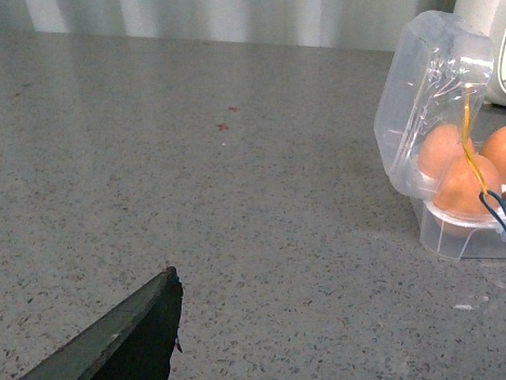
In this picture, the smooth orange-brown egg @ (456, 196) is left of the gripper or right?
right

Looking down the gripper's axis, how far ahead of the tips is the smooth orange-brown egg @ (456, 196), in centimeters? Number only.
14.6

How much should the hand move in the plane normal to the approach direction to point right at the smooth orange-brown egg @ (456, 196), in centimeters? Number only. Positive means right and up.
(7.5, -6.2)

